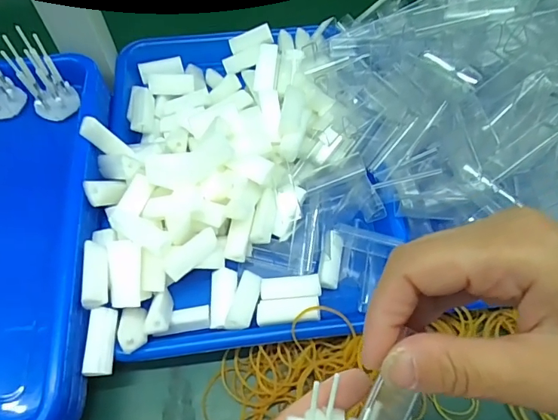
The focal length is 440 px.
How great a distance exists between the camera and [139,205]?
34.7 cm

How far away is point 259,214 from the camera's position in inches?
14.19

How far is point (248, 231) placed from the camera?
355mm

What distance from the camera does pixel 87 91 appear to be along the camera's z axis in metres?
0.40

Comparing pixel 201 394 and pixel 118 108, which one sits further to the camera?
pixel 118 108

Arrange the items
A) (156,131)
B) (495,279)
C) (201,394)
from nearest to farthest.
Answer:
(495,279), (201,394), (156,131)

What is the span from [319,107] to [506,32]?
162 millimetres

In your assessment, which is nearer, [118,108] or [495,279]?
[495,279]

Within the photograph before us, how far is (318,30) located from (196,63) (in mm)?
135

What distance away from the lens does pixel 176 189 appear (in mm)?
353

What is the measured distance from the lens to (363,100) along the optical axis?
37.9 cm

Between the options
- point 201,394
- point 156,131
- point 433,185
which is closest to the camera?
point 201,394

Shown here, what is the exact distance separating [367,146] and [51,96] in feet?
0.92

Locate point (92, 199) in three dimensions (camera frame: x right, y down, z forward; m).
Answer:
(-0.143, -0.008, 0.338)

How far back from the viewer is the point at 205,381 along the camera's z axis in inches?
13.01

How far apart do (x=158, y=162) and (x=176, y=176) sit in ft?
0.06

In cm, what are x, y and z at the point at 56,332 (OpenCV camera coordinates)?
(-14.4, 8.0, 28.6)

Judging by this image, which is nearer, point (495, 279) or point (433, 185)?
point (495, 279)

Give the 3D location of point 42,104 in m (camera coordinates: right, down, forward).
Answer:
(-0.210, -0.093, 0.392)

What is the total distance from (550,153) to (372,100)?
0.14 m

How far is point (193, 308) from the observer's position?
0.35 meters

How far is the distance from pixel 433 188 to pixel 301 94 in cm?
13.7

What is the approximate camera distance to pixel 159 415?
32.3 cm
